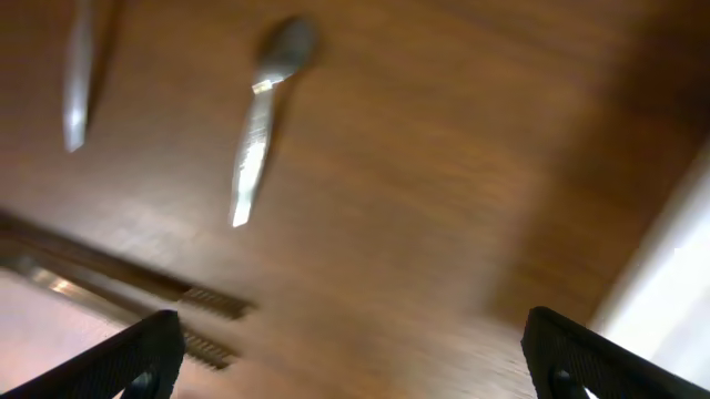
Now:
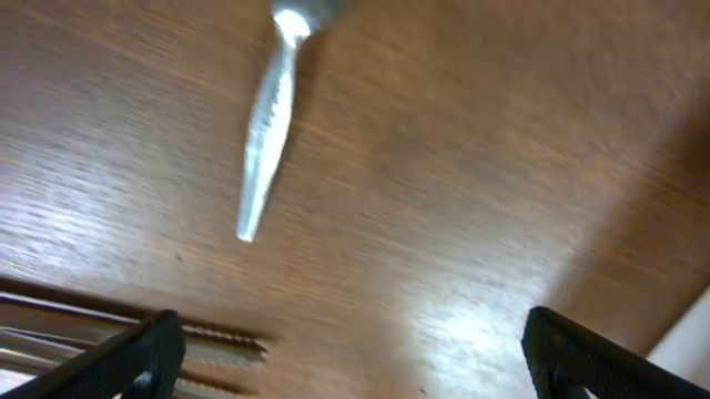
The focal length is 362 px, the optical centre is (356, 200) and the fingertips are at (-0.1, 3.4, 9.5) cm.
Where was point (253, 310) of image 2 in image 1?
[243, 280]
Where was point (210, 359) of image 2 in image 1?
[207, 320]
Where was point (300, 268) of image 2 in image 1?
[277, 250]
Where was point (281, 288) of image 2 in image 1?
[265, 265]
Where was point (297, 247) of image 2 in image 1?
[276, 234]
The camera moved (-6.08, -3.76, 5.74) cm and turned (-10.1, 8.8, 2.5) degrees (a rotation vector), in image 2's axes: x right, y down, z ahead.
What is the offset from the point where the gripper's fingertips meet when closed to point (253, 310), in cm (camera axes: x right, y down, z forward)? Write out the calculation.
Match in image 1: (243, 280)
Lens distortion: small
With the camera's turn undone = (243, 280) rotated by (10.1, -8.8, -2.5) degrees = (184, 224)
Parallax in y = 224 - 310 = -86 px
Pixels from centre = 224 - 200 = 24 px
Depth = (focal length * move down - pixels from centre * move ahead) / parallax = (362 * (-3.76) - 24 * 5.74) / (-86) = (-1361.12 - 137.76) / (-86) = -1498.88 / (-86) = 17.4 cm
Right of the camera = (x - centre x) * depth / focal length = (253 - 356) * 17.4 / 362 = -5.0 cm
Down from the camera = (y - centre y) * depth / focal length = (310 - 200) * 17.4 / 362 = 5.3 cm
Offset = (right, down, depth) - fingertips = (-5.0, 5.3, 17.4) - (-0.1, 3.4, 9.5) = (-4.9, 1.9, 7.9) cm
If I closed now, would that point be between the fingertips? no
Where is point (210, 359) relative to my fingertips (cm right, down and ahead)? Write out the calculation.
Match in image 1: (207, 320)
Lens distortion: small
With the camera's turn undone = (207, 320) rotated by (10.1, -8.8, -2.5) degrees = (150, 266)
Parallax in y = 266 - 359 = -93 px
Pixels from centre = 266 - 200 = 66 px
Depth = (focal length * move down - pixels from centre * move ahead) / parallax = (362 * (-3.76) - 66 * 5.74) / (-93) = (-1361.12 - 378.84) / (-93) = -1739.96 / (-93) = 18.7 cm
Right of the camera ≈ -7.7 cm
Down from the camera ≈ 8.3 cm
Offset = (right, down, depth) - fingertips = (-7.7, 8.3, 18.7) - (-0.1, 3.4, 9.5) = (-7.6, 4.9, 9.2) cm
If I closed now, would that point be between the fingertips? no
